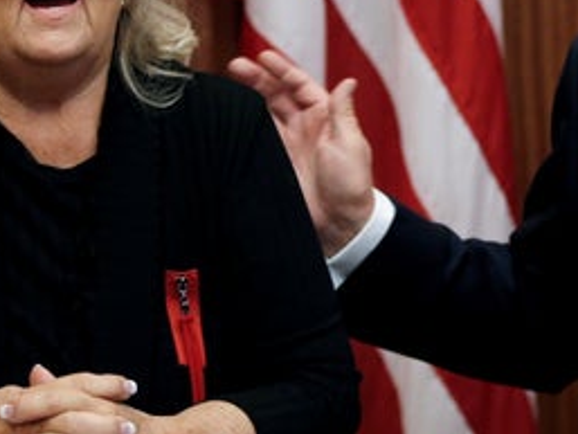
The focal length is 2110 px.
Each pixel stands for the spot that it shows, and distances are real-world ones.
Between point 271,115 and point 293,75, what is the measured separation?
80 mm

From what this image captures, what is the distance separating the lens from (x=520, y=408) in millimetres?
4118

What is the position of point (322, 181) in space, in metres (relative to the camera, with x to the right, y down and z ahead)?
(0.05, -0.05, 2.83)

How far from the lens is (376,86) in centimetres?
412

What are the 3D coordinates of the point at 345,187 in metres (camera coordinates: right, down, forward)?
(0.07, -0.04, 2.82)

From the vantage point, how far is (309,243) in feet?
8.65

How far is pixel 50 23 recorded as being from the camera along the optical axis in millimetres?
2665

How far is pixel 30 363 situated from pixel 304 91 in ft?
1.78

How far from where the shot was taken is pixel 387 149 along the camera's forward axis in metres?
4.11

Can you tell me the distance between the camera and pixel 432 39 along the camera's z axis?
13.3 ft

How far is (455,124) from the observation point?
13.2ft

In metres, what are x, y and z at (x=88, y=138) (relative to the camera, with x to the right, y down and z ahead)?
(-0.26, -0.10, 2.72)

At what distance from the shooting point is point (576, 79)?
2.92 meters

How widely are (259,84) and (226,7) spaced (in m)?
1.44

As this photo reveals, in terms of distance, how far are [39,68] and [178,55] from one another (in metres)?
0.21

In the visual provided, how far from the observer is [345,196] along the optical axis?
9.27ft

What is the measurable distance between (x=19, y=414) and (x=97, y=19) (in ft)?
2.33
